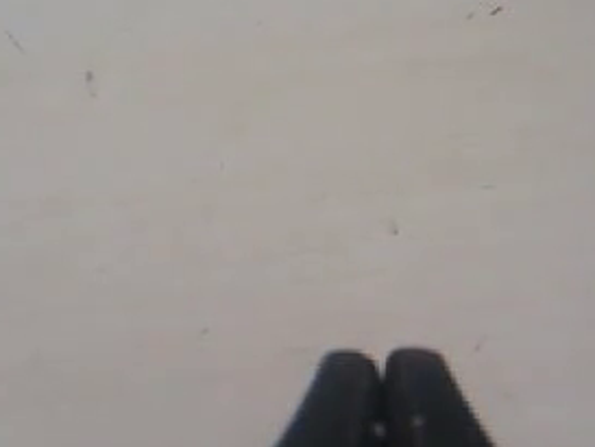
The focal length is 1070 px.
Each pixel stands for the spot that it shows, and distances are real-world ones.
est. distance pixel x=511, y=192 to pixel x=1, y=64 = 26.4 cm
d(pixel x=369, y=66, pixel x=266, y=77) = 4.8 cm
pixel x=1, y=64 distance from viewpoint = 53.3 cm
pixel x=262, y=59 / pixel x=532, y=166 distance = 15.1 cm
farther one between pixel x=369, y=66 and pixel x=511, y=192 = Pixel x=369, y=66
front-most of pixel x=532, y=166, pixel x=266, y=77 = Pixel x=532, y=166
